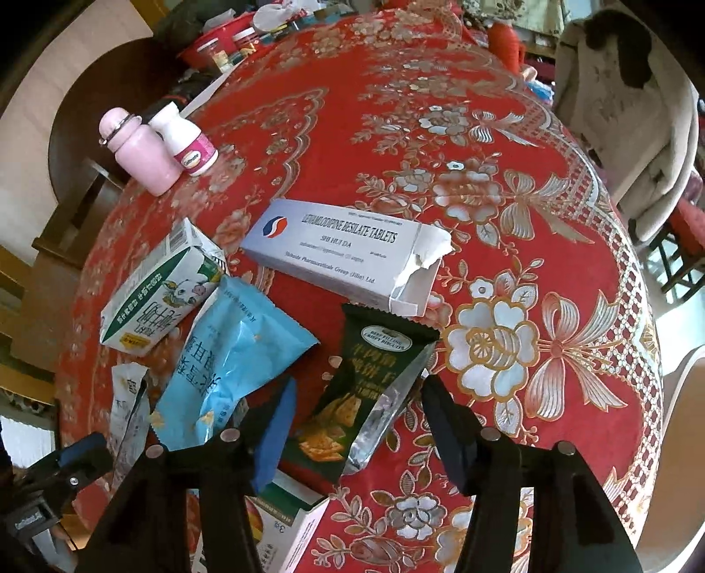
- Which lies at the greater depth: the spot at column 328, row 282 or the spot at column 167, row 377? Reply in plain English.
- My answer is the spot at column 167, row 377.
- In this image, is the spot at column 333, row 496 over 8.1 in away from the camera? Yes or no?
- no
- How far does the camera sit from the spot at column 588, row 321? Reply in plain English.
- About 4.3 in from the camera.
